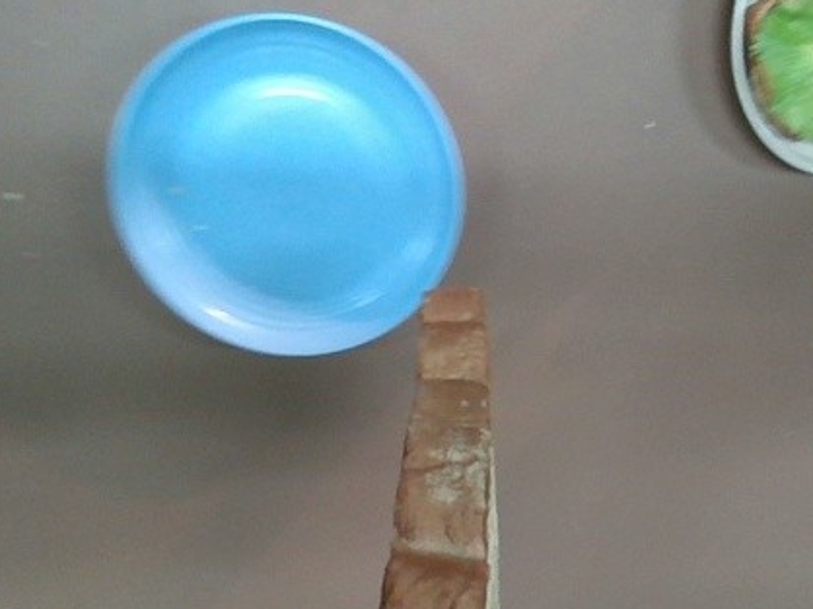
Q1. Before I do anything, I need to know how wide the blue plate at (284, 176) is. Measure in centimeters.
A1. About 20.3 centimeters, judging by the image.

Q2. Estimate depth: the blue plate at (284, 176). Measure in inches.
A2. Approximately 17.8 inches.

